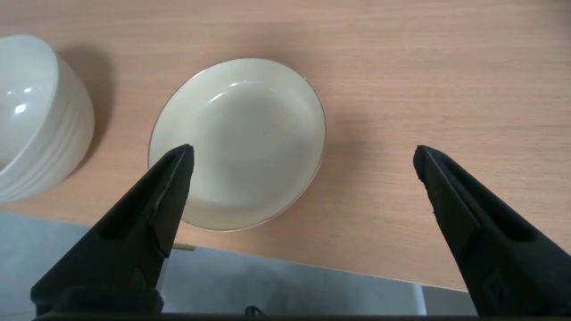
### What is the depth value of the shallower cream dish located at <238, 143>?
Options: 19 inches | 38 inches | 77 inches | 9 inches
9 inches

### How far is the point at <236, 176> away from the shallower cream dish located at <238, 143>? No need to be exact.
1 inch.

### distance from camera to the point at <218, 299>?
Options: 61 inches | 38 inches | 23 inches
38 inches

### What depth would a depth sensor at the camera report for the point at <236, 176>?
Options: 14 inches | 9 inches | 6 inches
9 inches

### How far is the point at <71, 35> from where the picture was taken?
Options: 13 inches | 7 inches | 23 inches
13 inches

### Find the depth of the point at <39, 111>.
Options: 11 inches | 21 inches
11 inches

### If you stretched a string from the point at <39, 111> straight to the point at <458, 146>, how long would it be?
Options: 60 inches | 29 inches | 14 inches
14 inches

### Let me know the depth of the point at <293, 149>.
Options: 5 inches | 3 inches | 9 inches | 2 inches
9 inches

